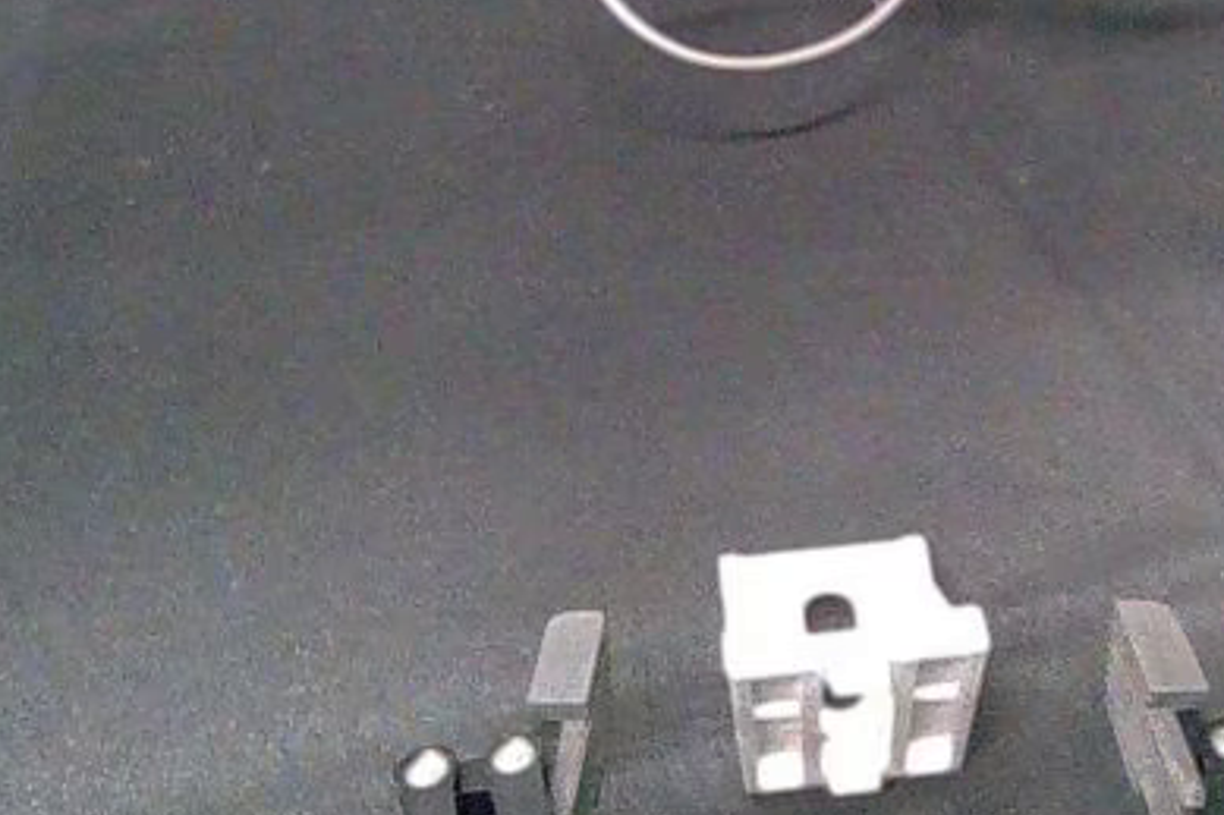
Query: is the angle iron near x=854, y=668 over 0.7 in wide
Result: Yep
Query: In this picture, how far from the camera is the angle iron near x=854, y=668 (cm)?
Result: Around 16.3 cm
